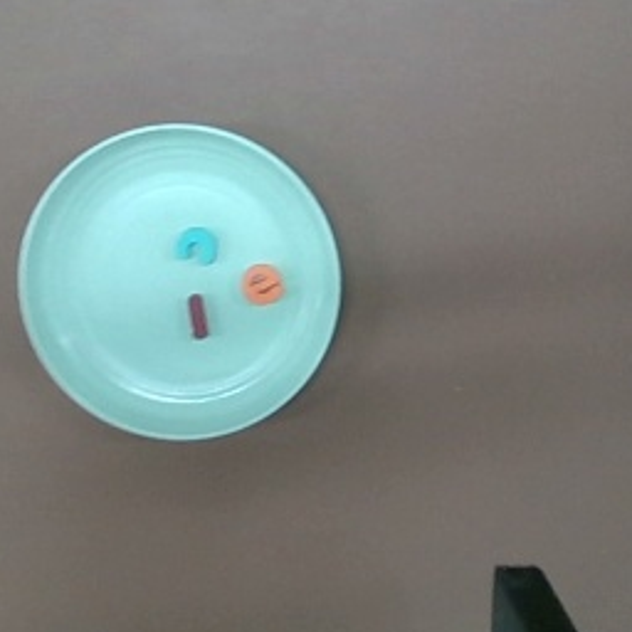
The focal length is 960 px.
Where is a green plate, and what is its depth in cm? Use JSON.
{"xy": [159, 324], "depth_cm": 60.8}
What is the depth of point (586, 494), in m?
0.626
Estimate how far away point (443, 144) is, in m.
0.598
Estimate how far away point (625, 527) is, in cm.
62.8
